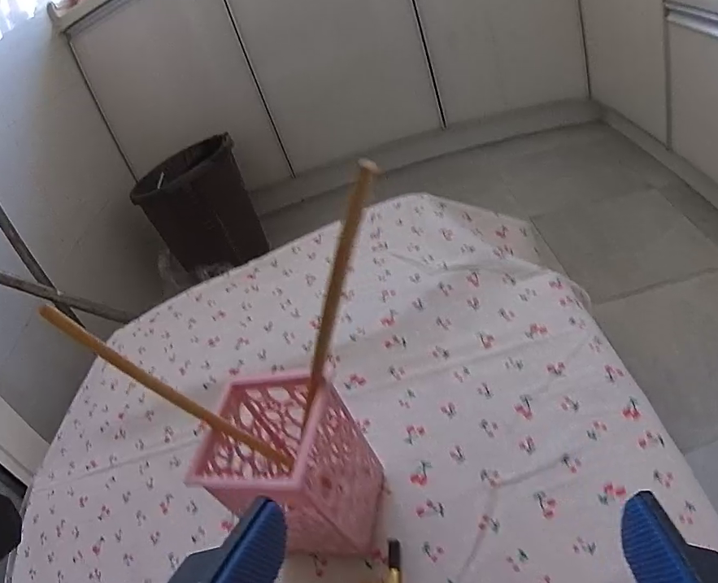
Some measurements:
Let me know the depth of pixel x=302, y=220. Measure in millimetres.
1270
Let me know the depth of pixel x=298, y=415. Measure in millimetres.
314
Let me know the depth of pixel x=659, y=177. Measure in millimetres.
954
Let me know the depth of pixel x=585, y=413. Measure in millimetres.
308
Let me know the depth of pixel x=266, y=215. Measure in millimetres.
1361
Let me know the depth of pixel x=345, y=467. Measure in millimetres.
277
